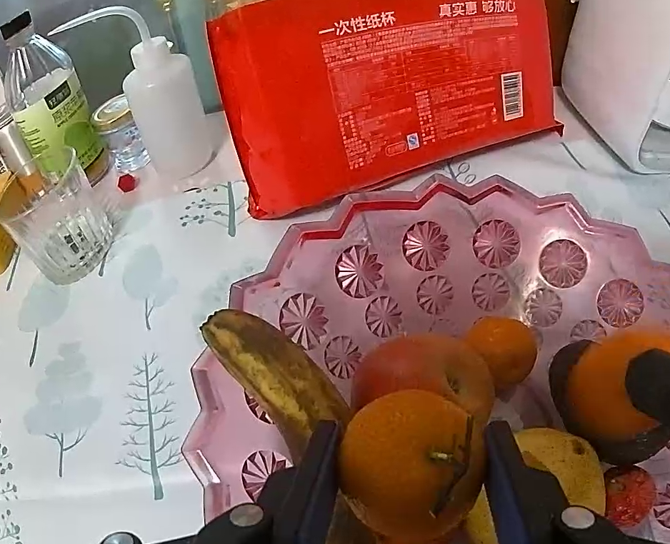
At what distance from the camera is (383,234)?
0.819ft

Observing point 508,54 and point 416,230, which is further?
point 508,54

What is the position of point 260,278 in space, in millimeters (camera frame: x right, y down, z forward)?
(-38, 3, 221)

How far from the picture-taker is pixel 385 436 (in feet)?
0.31

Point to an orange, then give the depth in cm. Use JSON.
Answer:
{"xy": [408, 468], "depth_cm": 8.9}

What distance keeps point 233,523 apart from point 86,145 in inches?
16.27

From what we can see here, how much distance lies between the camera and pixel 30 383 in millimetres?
270

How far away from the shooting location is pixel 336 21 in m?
0.25

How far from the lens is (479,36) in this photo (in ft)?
0.94

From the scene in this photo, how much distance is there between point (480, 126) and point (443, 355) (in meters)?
0.22

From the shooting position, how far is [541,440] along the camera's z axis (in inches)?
6.57

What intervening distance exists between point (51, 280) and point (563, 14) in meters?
0.56

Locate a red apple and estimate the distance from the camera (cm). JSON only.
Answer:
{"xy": [408, 360], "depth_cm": 18.9}

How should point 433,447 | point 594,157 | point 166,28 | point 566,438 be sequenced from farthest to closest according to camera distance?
point 166,28, point 594,157, point 566,438, point 433,447

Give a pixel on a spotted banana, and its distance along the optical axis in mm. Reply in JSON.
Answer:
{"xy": [272, 368], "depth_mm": 174}

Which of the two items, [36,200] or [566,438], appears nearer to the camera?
[566,438]

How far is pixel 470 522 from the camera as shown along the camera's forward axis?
6.11 inches

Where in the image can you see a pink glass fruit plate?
[479, 246]

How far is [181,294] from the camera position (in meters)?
0.30

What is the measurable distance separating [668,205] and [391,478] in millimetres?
395

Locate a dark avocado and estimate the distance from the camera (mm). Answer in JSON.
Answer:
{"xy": [562, 372], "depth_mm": 196}

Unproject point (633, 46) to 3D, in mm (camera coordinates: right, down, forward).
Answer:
(240, -206, 275)

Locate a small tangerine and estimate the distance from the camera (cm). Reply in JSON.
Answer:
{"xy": [504, 346], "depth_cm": 21.4}
